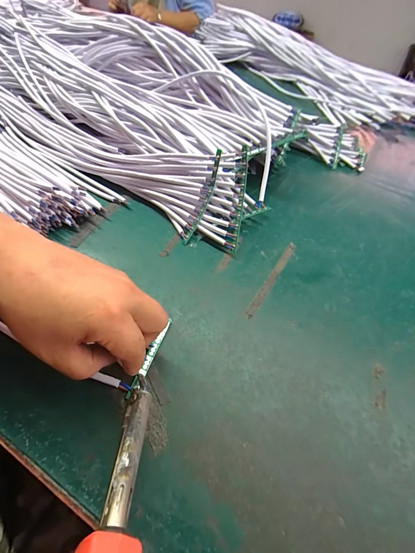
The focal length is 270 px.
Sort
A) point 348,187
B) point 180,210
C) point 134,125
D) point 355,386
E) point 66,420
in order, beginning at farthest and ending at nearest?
point 348,187 → point 134,125 → point 180,210 → point 355,386 → point 66,420

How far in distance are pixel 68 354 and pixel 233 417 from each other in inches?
5.45

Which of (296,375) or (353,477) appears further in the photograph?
(296,375)

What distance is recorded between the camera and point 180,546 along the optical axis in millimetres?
173

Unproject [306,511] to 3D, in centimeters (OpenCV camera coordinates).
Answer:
(7.0, 16.6, 18.9)

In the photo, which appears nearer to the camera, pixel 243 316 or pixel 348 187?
pixel 243 316

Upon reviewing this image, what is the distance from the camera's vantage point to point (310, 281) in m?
0.32

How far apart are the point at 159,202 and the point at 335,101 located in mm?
626

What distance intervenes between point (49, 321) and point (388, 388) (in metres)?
0.29

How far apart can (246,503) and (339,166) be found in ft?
1.75

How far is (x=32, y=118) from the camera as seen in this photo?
471 millimetres

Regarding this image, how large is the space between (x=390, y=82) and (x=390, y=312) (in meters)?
0.77

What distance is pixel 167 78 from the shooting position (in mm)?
459

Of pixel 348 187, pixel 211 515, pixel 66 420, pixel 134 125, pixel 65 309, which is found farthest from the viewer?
pixel 348 187

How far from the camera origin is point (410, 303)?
315 mm

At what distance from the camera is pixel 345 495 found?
7.73 inches

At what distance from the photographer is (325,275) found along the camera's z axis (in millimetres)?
331

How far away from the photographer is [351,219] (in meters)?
0.41

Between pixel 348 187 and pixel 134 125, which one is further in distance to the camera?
pixel 348 187

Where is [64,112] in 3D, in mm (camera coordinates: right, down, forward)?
(-241, -277, 455)

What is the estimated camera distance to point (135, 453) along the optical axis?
6.53 inches

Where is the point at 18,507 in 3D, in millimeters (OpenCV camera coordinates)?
(-201, 246, 286)

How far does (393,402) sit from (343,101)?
75.0 centimetres
